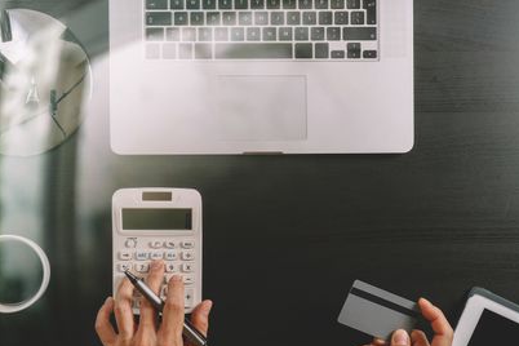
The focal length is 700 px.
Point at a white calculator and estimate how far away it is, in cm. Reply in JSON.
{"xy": [159, 236], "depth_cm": 83.5}
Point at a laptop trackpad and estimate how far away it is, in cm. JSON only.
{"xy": [262, 107], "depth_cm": 83.0}
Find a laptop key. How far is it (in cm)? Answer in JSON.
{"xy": [254, 50], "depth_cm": 82.9}
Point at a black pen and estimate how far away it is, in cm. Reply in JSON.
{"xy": [159, 307], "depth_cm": 81.7}
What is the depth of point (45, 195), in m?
0.854
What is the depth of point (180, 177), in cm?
85.5
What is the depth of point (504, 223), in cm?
86.6
